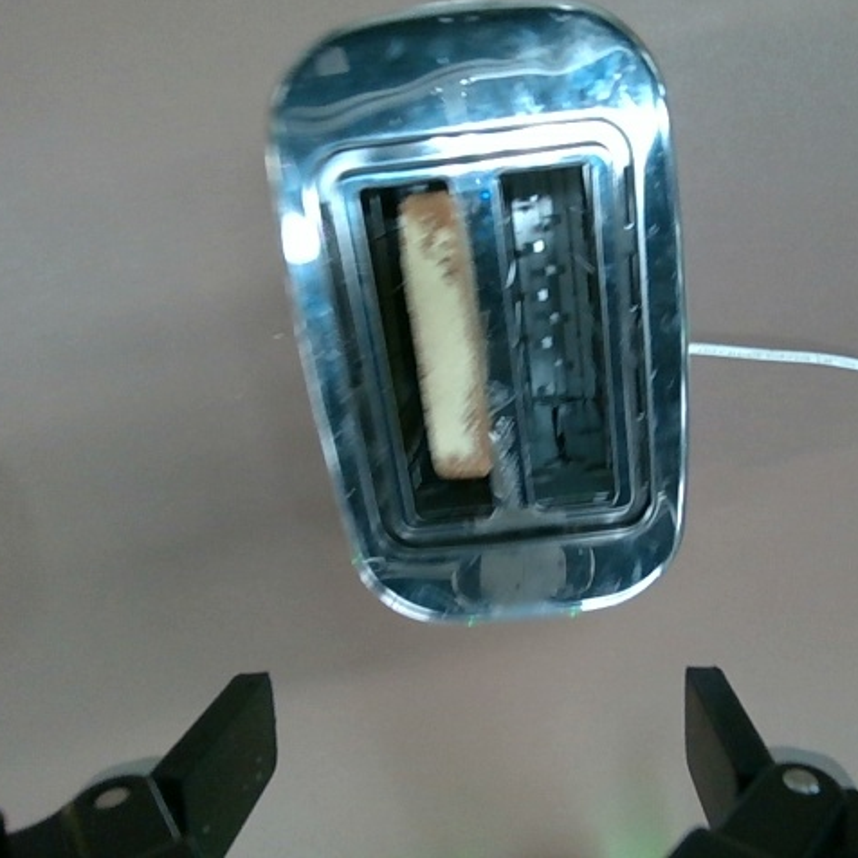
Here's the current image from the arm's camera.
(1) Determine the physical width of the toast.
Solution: Somewhere near 0.028 m.
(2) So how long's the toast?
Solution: Best guess, 0.116 m.
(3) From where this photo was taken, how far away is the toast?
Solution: Estimated at 0.276 m.
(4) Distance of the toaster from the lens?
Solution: Roughly 0.276 m.
